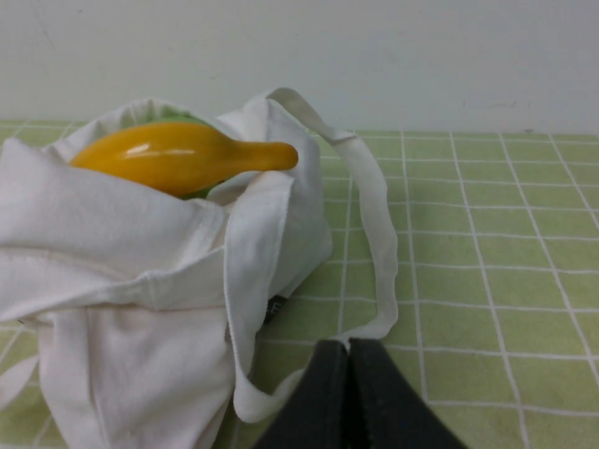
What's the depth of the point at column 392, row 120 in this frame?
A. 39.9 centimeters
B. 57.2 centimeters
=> B. 57.2 centimeters
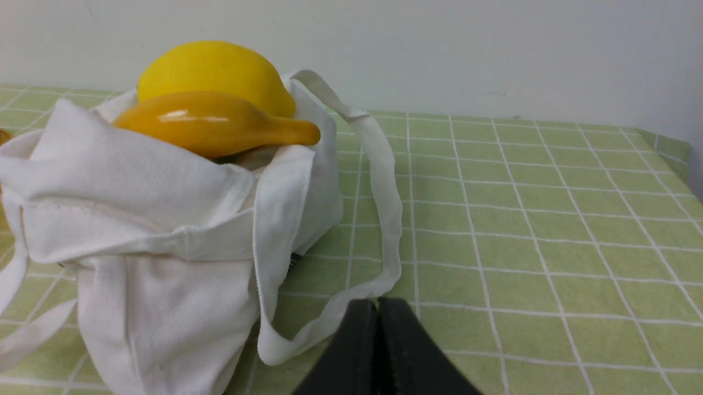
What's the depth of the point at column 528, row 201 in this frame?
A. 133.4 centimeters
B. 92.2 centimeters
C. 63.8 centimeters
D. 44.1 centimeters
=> D. 44.1 centimeters
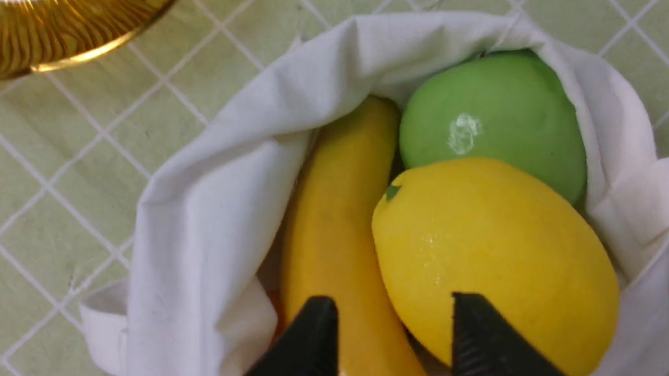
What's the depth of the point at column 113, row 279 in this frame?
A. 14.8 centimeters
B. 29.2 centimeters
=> B. 29.2 centimeters
